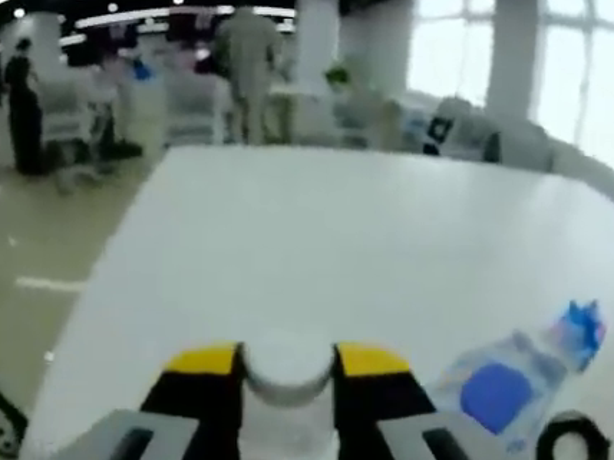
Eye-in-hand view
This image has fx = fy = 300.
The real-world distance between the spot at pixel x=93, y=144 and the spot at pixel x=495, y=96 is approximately 3.9m.
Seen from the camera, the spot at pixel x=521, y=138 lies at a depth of 1.3m.
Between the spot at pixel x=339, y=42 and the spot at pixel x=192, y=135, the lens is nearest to the spot at pixel x=192, y=135.
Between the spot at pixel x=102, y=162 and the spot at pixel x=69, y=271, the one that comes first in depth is the spot at pixel x=69, y=271.
